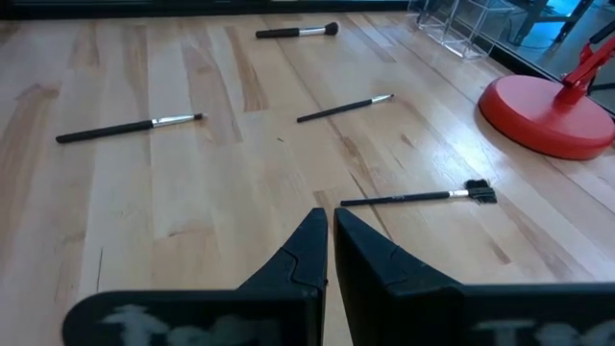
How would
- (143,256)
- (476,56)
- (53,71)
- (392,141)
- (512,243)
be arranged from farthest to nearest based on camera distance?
(476,56) > (53,71) > (392,141) > (512,243) > (143,256)

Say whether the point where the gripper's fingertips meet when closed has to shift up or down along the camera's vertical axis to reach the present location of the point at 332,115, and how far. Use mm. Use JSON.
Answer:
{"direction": "up", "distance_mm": 81}

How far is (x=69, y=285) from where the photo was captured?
200mm

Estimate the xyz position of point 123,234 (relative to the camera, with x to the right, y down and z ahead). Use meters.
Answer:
(-0.134, 0.047, 0.229)

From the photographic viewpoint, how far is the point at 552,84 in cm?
41.4

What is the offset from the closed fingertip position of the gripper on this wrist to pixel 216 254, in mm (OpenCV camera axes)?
(-75, 43, 117)

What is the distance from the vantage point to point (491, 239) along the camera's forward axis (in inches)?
10.28

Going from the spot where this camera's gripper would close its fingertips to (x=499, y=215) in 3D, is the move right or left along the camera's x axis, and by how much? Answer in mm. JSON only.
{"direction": "right", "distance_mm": 165}

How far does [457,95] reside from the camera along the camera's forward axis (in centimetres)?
42.5

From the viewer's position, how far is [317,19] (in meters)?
0.560

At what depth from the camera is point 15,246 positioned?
21.4cm

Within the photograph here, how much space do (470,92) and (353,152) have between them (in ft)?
0.760

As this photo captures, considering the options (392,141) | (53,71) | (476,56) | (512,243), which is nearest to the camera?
(512,243)

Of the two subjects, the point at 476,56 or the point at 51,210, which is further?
the point at 476,56

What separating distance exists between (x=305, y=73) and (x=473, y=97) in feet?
0.761

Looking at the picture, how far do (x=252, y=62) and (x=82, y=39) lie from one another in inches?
9.22

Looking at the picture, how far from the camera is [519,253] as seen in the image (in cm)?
25.5

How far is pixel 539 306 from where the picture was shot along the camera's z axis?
3.4 centimetres

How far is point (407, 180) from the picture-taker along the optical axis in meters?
0.300

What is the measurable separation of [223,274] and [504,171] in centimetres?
29.5

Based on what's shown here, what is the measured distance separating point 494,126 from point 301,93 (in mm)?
241

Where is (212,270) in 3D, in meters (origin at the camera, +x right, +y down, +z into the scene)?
(-0.065, 0.070, 0.218)

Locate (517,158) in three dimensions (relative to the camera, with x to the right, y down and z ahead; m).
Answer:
(0.234, -0.013, 0.342)

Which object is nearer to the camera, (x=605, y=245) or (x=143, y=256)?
(x=143, y=256)

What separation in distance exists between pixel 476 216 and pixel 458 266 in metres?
0.060

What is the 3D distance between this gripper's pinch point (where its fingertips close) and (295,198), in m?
0.163

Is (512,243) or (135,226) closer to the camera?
(135,226)
